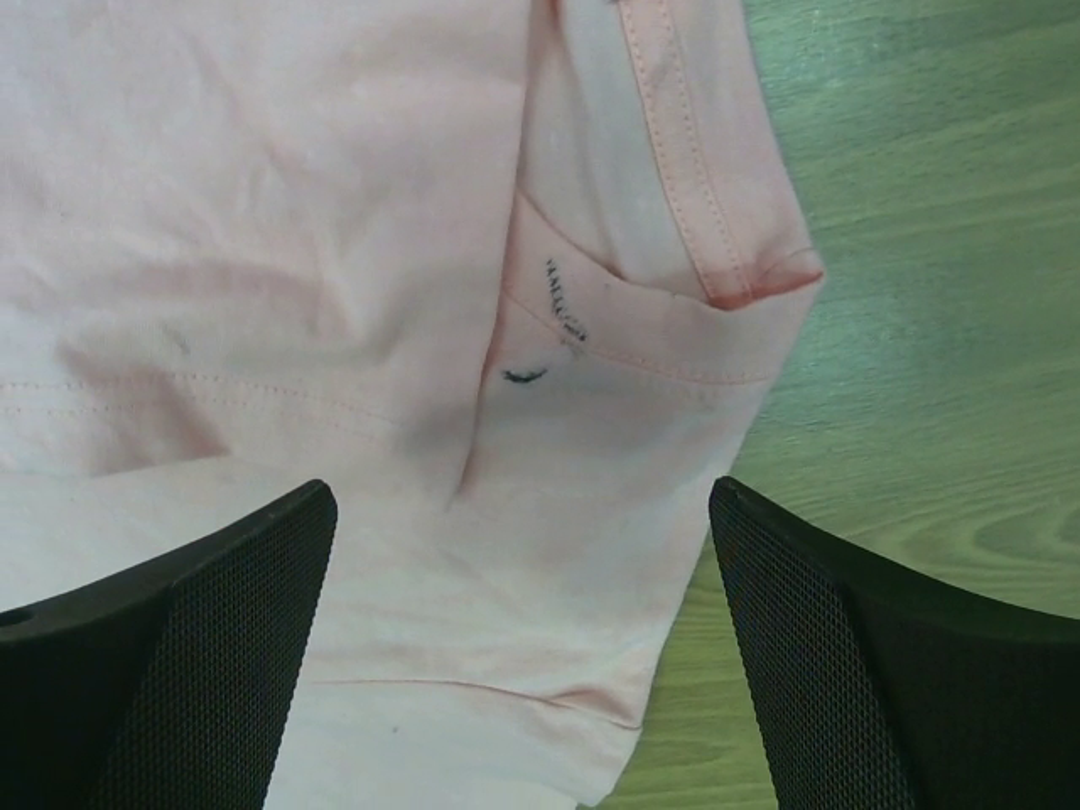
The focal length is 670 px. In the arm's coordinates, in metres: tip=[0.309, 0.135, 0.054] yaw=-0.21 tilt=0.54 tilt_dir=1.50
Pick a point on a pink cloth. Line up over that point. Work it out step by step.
Pink cloth: pixel (466, 262)
Spot straight below the gripper: (534, 430)
Offset right in the image ~ -0.017 m
Offset up in the image ~ 0.047 m
Image right, in the arm's axes = (cos(yaw), sin(yaw)) = (cos(-0.21), sin(-0.21)) = (0.978, -0.208)
Image up, in the arm's axes = (-sin(yaw), cos(yaw)) = (0.208, 0.978)
Move = offset right * image right + offset up * image up = -0.017 * (0.978, -0.208) + 0.047 * (0.208, 0.978) = (-0.007, 0.050) m
New position = tip + move = (0.309, 0.135) + (-0.007, 0.050) = (0.302, 0.185) m
Distance to move = sqrt((-0.007)**2 + 0.050**2) = 0.050 m
Lined up before the move (within 0.02 m)? 0.050 >= 0.02, so no
